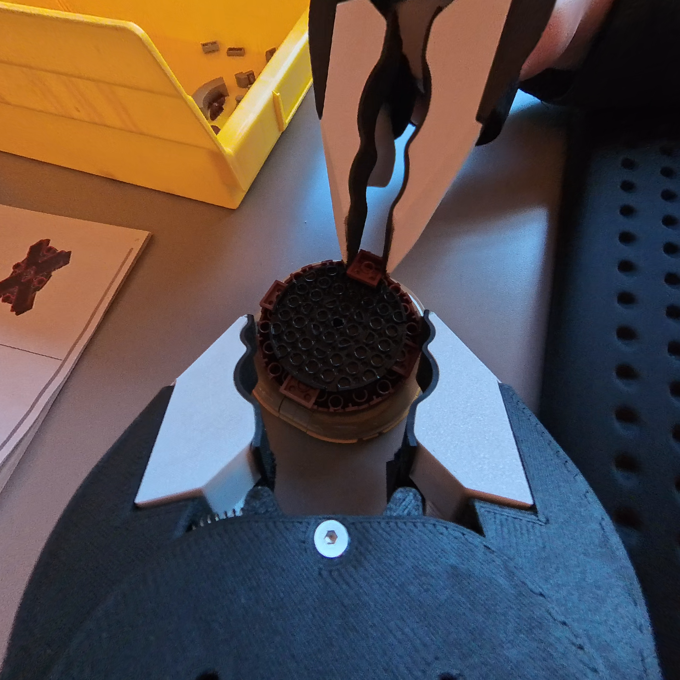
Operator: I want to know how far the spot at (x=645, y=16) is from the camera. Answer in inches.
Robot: ~6.3 in
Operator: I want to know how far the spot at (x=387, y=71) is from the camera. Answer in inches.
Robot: ~4.7 in
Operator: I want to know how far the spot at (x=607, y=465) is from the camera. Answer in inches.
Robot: ~4.9 in
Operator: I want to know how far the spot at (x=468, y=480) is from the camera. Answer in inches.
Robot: ~2.5 in
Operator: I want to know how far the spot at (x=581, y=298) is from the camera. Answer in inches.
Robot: ~6.2 in
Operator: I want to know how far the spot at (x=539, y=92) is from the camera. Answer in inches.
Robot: ~8.1 in
